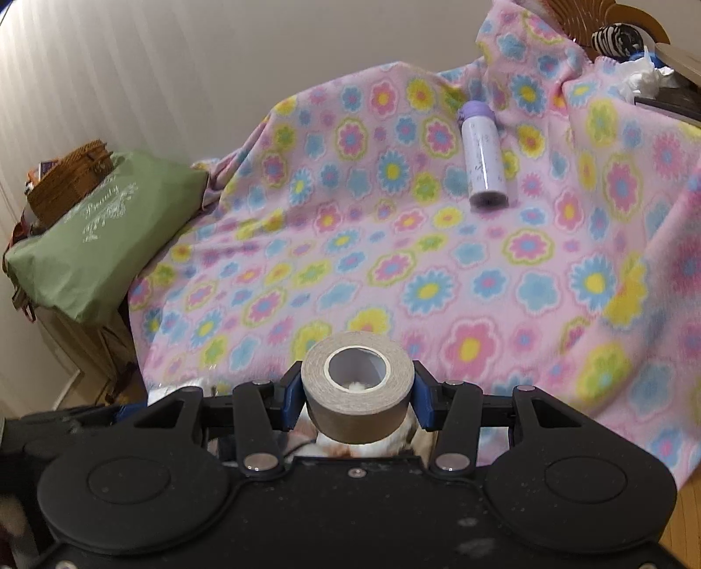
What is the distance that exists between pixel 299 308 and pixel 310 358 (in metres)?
0.301

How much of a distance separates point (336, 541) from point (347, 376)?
0.094 m

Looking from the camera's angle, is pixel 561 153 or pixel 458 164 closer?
pixel 561 153

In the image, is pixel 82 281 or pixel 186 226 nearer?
pixel 82 281

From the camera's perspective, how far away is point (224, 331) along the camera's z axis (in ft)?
1.425

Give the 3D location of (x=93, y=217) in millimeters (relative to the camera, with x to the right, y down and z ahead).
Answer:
(-550, -149, 499)

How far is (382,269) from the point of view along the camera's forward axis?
439 mm

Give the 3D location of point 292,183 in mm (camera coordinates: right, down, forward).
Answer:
(-134, -211, 622)

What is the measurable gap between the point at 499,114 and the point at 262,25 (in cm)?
50.8

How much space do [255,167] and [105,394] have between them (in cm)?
166.4

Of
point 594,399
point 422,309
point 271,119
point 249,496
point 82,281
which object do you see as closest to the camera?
point 249,496

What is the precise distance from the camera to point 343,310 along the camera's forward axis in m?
0.380

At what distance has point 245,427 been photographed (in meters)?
0.068

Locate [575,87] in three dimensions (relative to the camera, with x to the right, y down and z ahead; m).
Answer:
(0.291, -0.274, 0.307)

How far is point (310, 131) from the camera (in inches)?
22.57

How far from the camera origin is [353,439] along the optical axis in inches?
4.54

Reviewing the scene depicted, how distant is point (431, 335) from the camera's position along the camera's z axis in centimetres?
31.3

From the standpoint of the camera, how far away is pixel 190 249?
0.615m

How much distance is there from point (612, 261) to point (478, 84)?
41.2cm

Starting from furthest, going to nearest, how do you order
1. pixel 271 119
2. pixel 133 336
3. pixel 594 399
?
pixel 271 119
pixel 133 336
pixel 594 399

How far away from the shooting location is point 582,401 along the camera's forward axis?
0.201 m

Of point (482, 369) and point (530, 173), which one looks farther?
point (530, 173)

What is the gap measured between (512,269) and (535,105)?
0.976 feet
